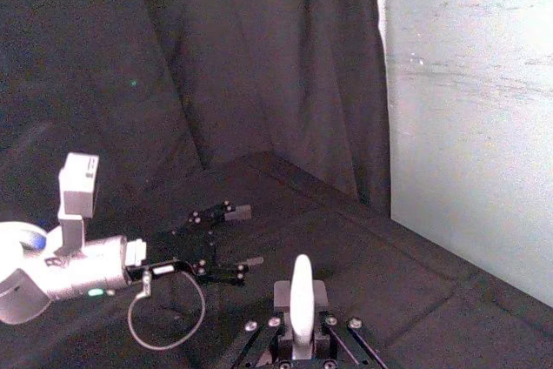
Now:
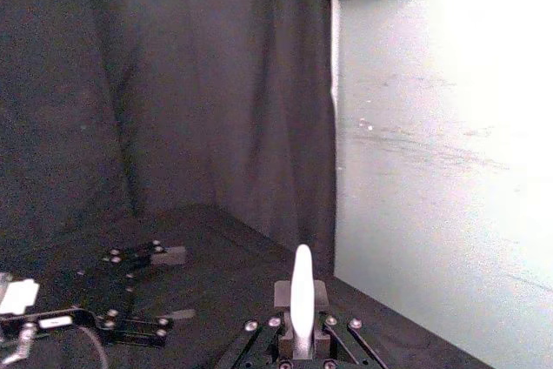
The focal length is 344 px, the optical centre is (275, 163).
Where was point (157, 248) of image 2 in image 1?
[228, 208]
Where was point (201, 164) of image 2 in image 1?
[255, 114]
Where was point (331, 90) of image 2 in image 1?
[378, 25]
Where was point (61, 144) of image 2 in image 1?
[132, 112]
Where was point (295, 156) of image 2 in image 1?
[345, 98]
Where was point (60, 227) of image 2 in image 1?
[143, 182]
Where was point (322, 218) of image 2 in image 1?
[375, 156]
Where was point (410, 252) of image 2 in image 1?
[465, 186]
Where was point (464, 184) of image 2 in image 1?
[523, 117]
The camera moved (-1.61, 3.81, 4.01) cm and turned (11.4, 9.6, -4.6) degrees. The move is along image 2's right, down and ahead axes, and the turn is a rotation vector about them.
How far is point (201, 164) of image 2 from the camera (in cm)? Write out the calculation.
In image 1: (255, 114)
Lens distortion: small
Without the rotation = (255, 114) rotated by (-11.4, -9.6, 4.6) degrees = (198, 179)
Disparity in y = 179 - 164 = 15 px
Pixels from centre = 179 - 163 = 16 px
Depth = (focal length · move down - pixels from centre · move ahead) / disparity = (344 · 3.81 - 16 · 4.01) / 15 = (1310.64 - 64.16) / 15 = 1246.48 / 15 = 83.1 cm
